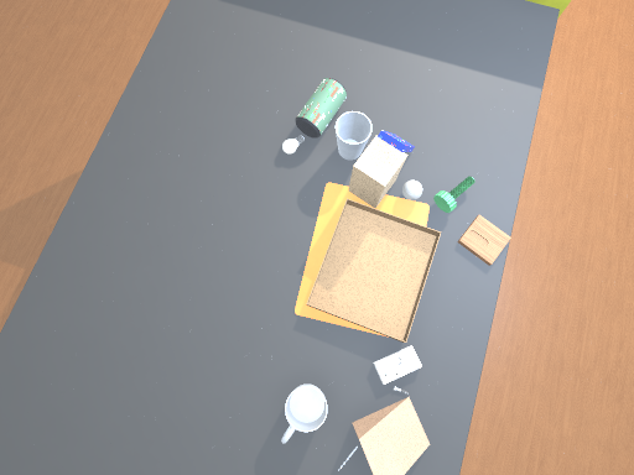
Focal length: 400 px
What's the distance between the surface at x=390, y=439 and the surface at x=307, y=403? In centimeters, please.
16.8 centimeters
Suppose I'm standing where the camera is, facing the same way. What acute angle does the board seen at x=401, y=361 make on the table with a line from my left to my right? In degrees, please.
23 degrees
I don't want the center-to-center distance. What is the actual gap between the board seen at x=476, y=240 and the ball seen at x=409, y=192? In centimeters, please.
12.1 centimeters
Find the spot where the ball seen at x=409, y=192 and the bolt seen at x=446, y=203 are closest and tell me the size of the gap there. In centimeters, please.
2.6 centimeters
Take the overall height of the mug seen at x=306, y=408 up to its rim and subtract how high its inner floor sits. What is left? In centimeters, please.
6.0 centimeters
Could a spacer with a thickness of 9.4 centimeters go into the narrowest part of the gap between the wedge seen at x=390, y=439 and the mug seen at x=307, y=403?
nope
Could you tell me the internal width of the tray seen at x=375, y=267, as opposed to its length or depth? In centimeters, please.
20.3 centimeters
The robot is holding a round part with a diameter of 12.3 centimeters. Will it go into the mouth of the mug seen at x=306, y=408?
nope
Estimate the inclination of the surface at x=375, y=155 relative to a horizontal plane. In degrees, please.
0 degrees
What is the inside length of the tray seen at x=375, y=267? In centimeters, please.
23.2 centimeters
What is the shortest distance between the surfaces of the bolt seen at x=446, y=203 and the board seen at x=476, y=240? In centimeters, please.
4.9 centimeters
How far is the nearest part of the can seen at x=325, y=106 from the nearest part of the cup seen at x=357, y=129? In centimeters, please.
3.6 centimeters
